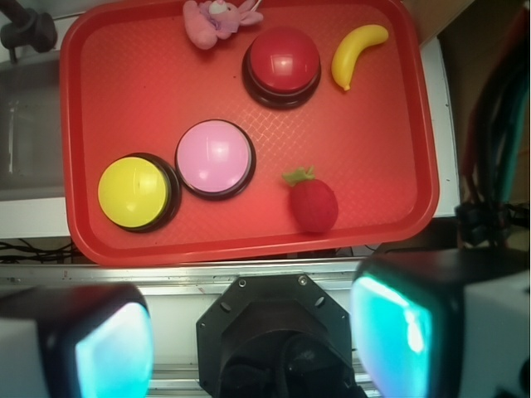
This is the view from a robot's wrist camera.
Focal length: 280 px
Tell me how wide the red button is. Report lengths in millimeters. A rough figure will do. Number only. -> 71
